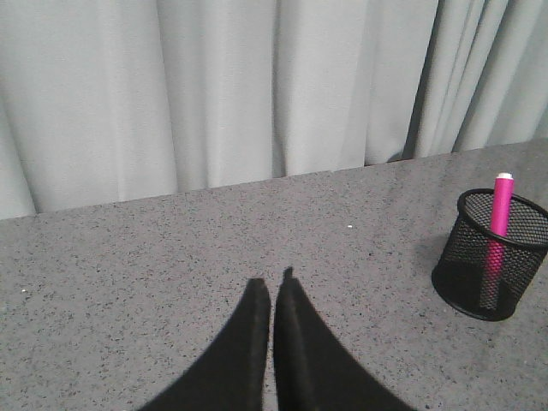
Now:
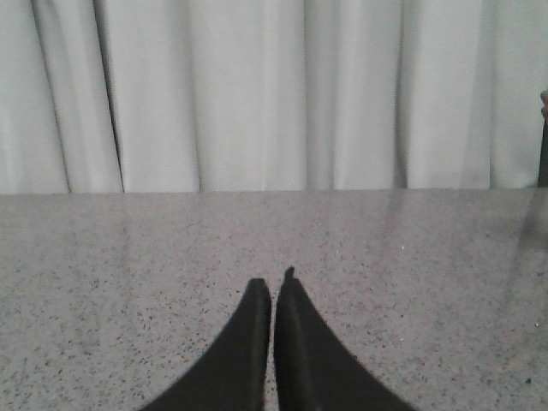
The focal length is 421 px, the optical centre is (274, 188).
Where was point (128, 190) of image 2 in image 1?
out of view
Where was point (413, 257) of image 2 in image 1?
hidden
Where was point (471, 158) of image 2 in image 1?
[350, 141]
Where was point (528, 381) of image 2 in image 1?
out of view
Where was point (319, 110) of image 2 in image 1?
[185, 97]
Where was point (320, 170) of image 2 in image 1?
[191, 165]
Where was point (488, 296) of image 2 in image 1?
[383, 366]
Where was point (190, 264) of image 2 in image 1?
[36, 384]
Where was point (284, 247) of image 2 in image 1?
[160, 319]
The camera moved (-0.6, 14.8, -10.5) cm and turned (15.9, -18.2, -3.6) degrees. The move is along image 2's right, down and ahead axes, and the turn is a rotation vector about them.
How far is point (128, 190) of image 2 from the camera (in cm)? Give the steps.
Match in image 1: out of view, so can't triangulate
Depth by eye ≈ 60.3 cm
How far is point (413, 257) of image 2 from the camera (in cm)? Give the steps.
Match in image 1: hidden, so can't triangulate
Depth by eye ≈ 42.7 cm
